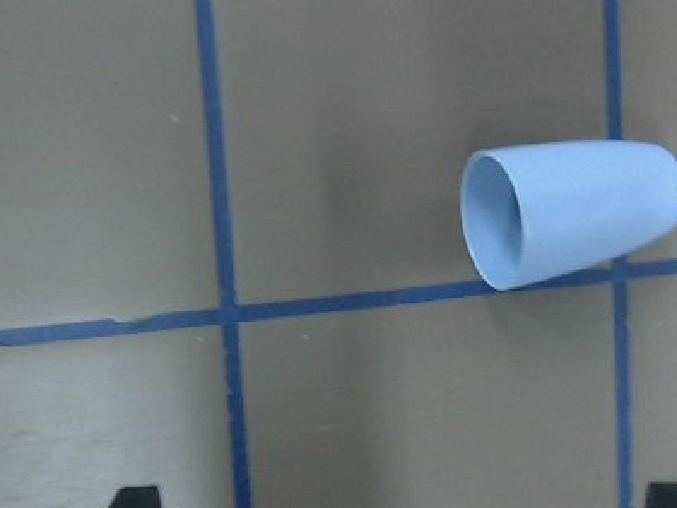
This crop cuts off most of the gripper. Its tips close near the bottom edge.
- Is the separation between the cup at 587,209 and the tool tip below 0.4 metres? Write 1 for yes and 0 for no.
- 1
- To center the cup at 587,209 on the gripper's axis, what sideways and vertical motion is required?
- 0.108 metres right, then 0.037 metres up
